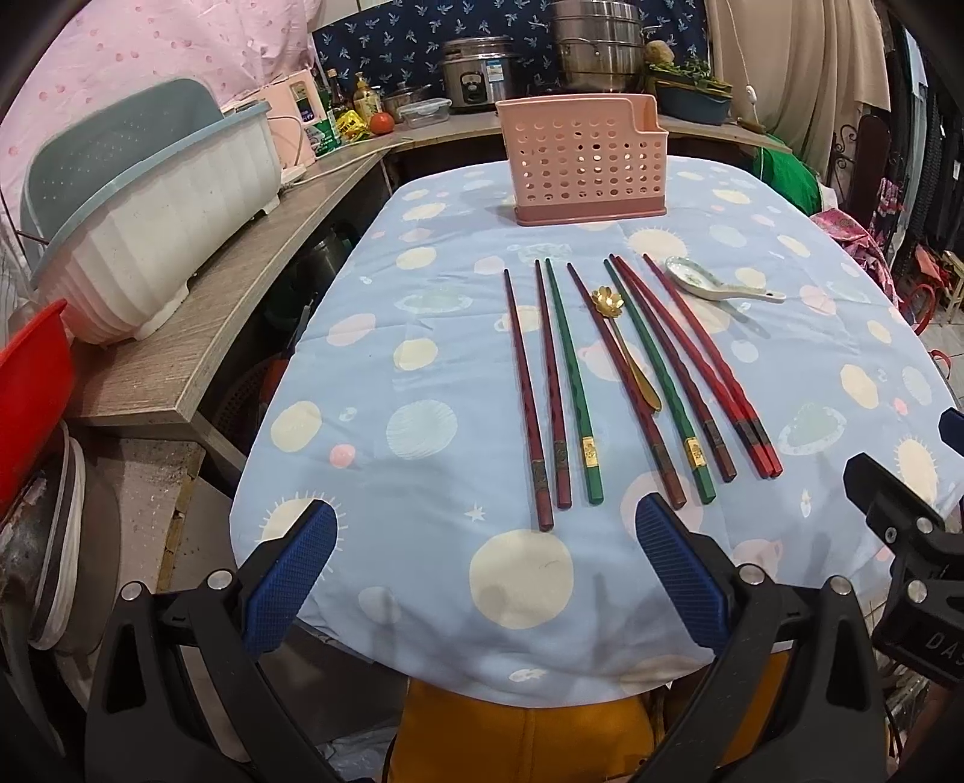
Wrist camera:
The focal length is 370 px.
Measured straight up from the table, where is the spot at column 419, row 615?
0.000 meters.
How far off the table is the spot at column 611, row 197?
0.026 meters.
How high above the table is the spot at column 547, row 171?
0.062 meters.
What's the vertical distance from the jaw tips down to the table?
0.069 meters.
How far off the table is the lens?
0.190 meters.
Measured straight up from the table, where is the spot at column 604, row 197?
0.027 meters.
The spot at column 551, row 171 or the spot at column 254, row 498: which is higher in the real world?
The spot at column 551, row 171.
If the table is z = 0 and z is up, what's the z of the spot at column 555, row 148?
0.089 meters.
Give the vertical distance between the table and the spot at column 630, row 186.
0.039 meters.
